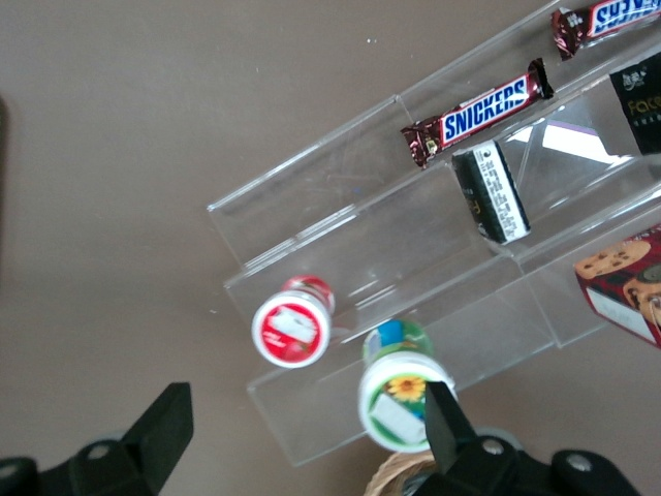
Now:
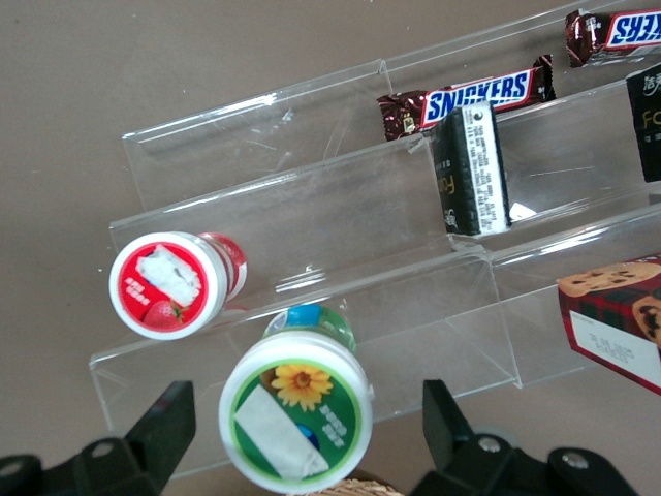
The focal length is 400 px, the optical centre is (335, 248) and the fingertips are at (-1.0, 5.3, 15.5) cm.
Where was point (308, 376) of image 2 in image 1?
[410, 382]
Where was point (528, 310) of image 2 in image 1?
[557, 286]
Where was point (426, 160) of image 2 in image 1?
[452, 179]
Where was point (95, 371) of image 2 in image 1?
[255, 394]
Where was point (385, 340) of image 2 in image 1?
[451, 334]
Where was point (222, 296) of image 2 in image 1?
[330, 329]
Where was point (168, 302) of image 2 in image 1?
[297, 342]
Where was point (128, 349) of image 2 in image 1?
[274, 376]
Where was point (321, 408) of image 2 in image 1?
[422, 399]
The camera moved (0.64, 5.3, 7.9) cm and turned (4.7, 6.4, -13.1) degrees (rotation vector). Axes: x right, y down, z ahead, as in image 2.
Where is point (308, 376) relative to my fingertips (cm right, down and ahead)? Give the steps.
Same point in image 1: (410, 382)
Lens distortion: small
Without the rotation = (410, 382) rotated by (-4.7, -6.4, 13.1) degrees = (330, 427)
Parallax in y = 427 - 376 = 51 px
Pixels from centre = 427 - 248 = 179 px
Depth = (focal length × move down - pixels from centre × move ahead) / parallax = (400 × 5.3 - 179 × 7.9) / 51 = (2120 - 1414.1) / 51 = 705.9 / 51 = 13.8 cm
Right of the camera = (x - centre x) × depth / focal length = (308 - 335) × 13.8 / 400 = -0.9 cm
Down from the camera = (y - centre y) × depth / focal length = (376 - 248) × 13.8 / 400 = 4.4 cm
Offset = (right, down, depth) - fingertips = (-0.9, 4.4, 13.8) - (-1.0, 5.3, 15.5) = (0.1, -0.9, -1.7) cm
Between the fingers? maybe
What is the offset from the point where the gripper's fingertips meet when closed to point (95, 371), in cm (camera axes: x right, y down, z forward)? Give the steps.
Same point in image 1: (255, 394)
Lens distortion: small
Without the rotation = (255, 394) rotated by (-4.7, -6.4, 13.1) degrees = (167, 409)
Parallax in x = 167 - 95 = 72 px
Pixels from centre = 167 - 335 = -168 px
Depth = (focal length × move right - pixels from centre × move ahead) / parallax = (400 × 0.64 - (-168) × 7.9) / 72 = (256 - (-1327.2)) / 72 = 1583.2 / 72 = 22.0 cm
Right of the camera ≈ -13.3 cm
Down from the camera ≈ 6.9 cm
Offset = (right, down, depth) - fingertips = (-13.3, 6.9, 22.0) - (-1.0, 5.3, 15.5) = (-12.3, 1.6, 6.5) cm
Between the fingers? no
